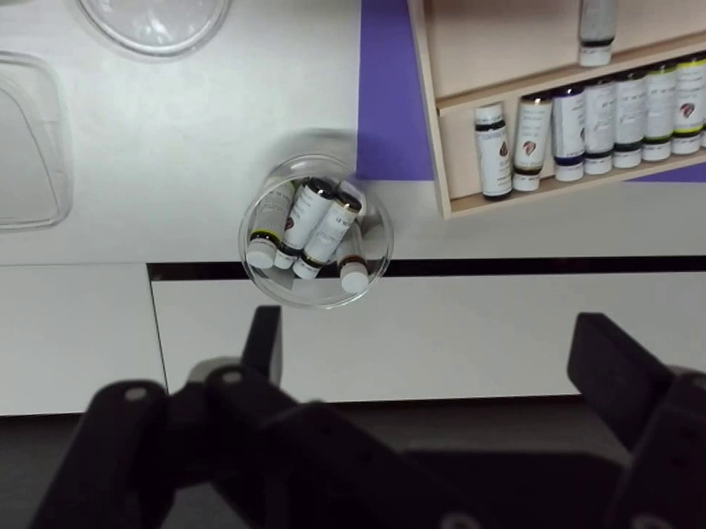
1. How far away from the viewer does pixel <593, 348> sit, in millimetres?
about 150 millimetres
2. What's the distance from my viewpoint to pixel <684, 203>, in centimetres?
about 51 centimetres
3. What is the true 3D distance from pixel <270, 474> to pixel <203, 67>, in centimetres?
about 38 centimetres
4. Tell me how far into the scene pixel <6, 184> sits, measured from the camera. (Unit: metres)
about 0.44 metres
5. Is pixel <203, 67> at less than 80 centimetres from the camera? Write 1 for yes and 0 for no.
1
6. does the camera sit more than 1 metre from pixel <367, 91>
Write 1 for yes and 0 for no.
0
